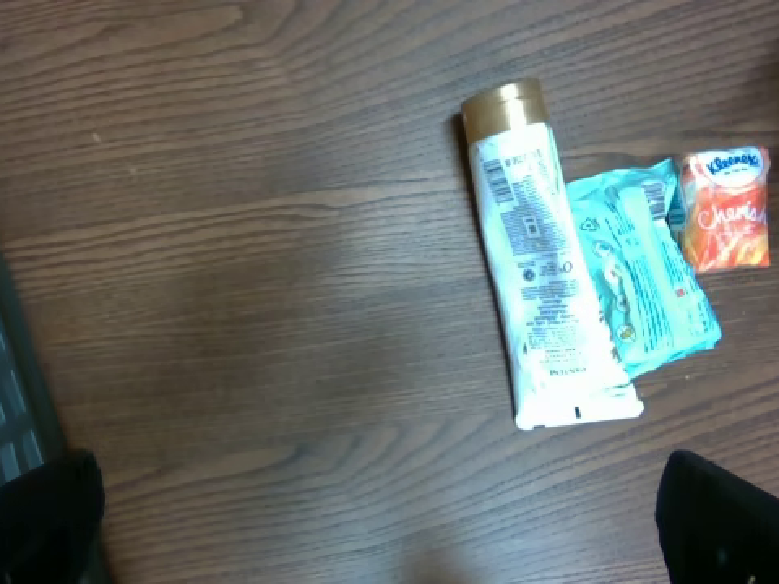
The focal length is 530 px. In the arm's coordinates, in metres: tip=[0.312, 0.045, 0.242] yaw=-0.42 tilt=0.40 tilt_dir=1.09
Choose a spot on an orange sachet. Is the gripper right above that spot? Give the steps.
Orange sachet: pixel (723, 237)
Spot straight below the gripper: (358, 324)
Gap right in the image ≈ 0.217 m
Gap up in the image ≈ 0.059 m
Image right, in the arm's axes = (cos(yaw), sin(yaw)) = (cos(-0.42), sin(-0.42)) = (0.913, -0.408)
Image up, in the arm's axes = (-sin(yaw), cos(yaw)) = (0.408, 0.913)
Move = gap right × image right + gap up × image up = 0.217 × (0.913, -0.408) + 0.059 × (0.408, 0.913) = (0.222, -0.035) m
Goal = tip + move = (0.312, 0.045) + (0.222, -0.035) = (0.534, 0.010) m
Length of the move = √(0.222² + (-0.035)²) = 0.225 m
Lined up (within 0.02 m)? 0.225 ≥ 0.02, so no
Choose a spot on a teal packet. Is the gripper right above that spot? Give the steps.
Teal packet: pixel (658, 310)
Spot straight below the gripper: (358, 324)
Gap right in the image ≈ 0.181 m
Gap up in the image ≈ 0.013 m
Image right, in the arm's axes = (cos(yaw), sin(yaw)) = (cos(-0.42), sin(-0.42)) = (0.913, -0.408)
Image up, in the arm's axes = (-sin(yaw), cos(yaw)) = (0.408, 0.913)
Move = gap right × image right + gap up × image up = 0.181 × (0.913, -0.408) + 0.013 × (0.408, 0.913) = (0.171, -0.062) m
Goal = tip + move = (0.312, 0.045) + (0.171, -0.062) = (0.483, -0.017) m
Length of the move = √(0.171² + (-0.062)²) = 0.182 m
Lined up (within 0.02 m)? 0.182 ≥ 0.02, so no
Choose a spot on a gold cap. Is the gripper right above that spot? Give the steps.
Gold cap: pixel (503, 107)
Spot straight below the gripper: (358, 324)
Gap right in the image ≈ 0.079 m
Gap up in the image ≈ 0.127 m
Image right, in the arm's axes = (cos(yaw), sin(yaw)) = (cos(-0.42), sin(-0.42)) = (0.913, -0.408)
Image up, in the arm's axes = (-sin(yaw), cos(yaw)) = (0.408, 0.913)
Move = gap right × image right + gap up × image up = 0.079 × (0.913, -0.408) + 0.127 × (0.408, 0.913) = (0.124, 0.084) m
Goal = tip + move = (0.312, 0.045) + (0.124, 0.084) = (0.436, 0.129) m
Length of the move = √(0.124² + 0.084²) = 0.150 m
Lined up (within 0.02 m)? 0.150 ≥ 0.02, so no
